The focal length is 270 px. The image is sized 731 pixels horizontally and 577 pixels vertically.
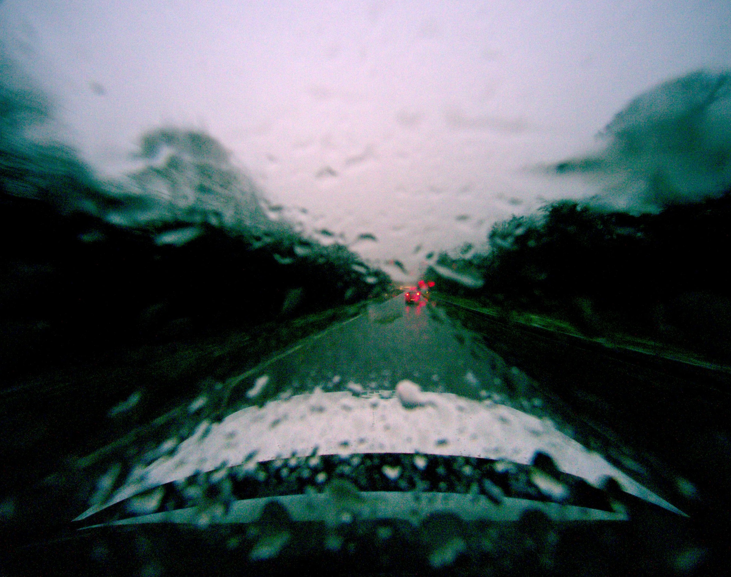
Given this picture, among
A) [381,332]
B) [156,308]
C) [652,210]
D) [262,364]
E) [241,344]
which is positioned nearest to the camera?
[262,364]

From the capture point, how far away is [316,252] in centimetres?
2874

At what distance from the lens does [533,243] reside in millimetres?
25927

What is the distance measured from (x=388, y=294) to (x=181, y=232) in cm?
3350

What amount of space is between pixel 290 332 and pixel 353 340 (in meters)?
3.20

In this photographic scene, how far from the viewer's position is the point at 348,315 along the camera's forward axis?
18443 millimetres

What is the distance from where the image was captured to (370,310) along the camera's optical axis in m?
21.8

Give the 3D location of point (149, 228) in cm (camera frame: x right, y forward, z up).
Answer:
(-1050, 1299, 275)

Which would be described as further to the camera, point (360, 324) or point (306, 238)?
point (306, 238)

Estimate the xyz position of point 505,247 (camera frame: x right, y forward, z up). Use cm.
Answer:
(1476, 2996, 429)

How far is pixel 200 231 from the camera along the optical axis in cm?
1504

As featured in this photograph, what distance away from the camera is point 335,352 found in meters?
7.10

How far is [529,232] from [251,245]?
24.1 meters

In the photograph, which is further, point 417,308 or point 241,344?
point 417,308

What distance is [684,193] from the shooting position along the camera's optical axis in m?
13.0

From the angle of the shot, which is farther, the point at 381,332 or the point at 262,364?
the point at 381,332

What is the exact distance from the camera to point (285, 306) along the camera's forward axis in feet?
75.3

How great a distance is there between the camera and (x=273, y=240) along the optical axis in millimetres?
20331

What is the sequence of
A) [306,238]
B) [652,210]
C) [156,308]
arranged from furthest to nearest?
[306,238]
[652,210]
[156,308]

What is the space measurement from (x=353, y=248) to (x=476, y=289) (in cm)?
2254

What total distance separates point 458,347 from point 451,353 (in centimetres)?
84

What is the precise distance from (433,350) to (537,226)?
2559 centimetres

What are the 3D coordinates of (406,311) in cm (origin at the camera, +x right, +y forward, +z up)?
(389, 2957, -262)
